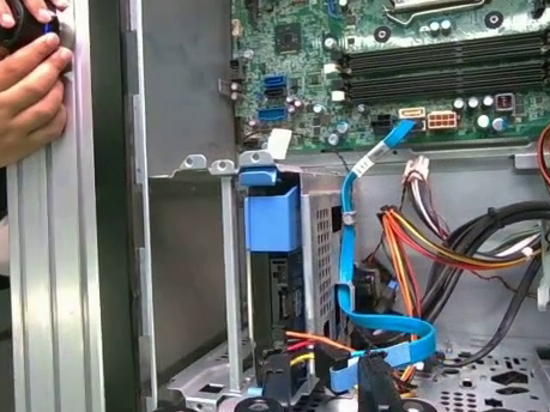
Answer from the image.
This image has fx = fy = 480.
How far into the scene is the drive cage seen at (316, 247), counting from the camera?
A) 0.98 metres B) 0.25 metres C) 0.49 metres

B)

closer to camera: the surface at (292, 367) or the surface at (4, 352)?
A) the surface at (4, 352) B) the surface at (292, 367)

B)

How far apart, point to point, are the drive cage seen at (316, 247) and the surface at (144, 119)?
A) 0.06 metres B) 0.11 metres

B)

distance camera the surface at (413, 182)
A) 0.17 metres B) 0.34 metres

B)

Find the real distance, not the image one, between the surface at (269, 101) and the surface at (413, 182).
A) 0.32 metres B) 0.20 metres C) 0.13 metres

C)

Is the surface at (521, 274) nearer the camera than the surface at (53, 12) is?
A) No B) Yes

B)

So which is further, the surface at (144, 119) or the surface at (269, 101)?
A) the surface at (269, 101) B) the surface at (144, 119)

A)

